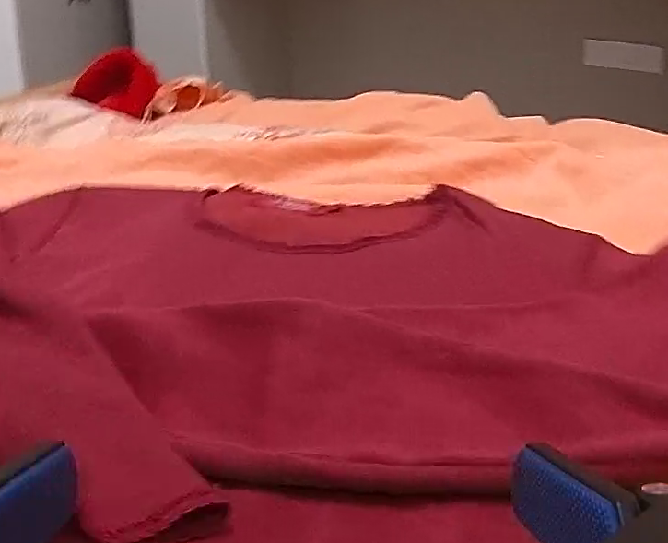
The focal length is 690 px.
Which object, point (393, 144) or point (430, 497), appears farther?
point (393, 144)

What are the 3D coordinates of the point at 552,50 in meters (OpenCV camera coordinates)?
(0.702, -0.707, 2.041)

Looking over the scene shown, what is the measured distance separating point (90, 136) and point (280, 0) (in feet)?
4.887

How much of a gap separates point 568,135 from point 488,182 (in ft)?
2.016

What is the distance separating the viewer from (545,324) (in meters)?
0.297

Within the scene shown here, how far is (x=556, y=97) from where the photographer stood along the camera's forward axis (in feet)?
6.853

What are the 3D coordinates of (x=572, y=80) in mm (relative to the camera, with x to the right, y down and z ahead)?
(765, -609, 2044)

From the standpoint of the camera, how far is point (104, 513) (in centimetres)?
19.2

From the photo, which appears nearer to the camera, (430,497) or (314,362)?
(430,497)

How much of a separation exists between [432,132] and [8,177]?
68.8cm

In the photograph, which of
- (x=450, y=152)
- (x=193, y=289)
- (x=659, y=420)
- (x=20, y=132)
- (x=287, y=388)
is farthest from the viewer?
(x=20, y=132)

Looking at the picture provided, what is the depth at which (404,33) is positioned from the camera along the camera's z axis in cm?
222.2

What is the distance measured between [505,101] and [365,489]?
212.5 centimetres

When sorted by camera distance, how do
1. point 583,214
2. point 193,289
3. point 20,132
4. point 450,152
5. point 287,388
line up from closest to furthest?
1. point 287,388
2. point 193,289
3. point 583,214
4. point 450,152
5. point 20,132

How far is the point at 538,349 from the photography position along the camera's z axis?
0.917 feet

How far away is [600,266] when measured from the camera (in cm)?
34.7

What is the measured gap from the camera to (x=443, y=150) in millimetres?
562

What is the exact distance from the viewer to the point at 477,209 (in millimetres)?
408

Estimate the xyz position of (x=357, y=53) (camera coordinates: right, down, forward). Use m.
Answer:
(0.088, -0.761, 2.312)

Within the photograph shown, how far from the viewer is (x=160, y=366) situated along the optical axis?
283mm

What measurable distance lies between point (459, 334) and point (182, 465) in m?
0.139

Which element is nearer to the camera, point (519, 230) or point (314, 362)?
point (314, 362)

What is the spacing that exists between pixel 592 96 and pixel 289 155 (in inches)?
69.35
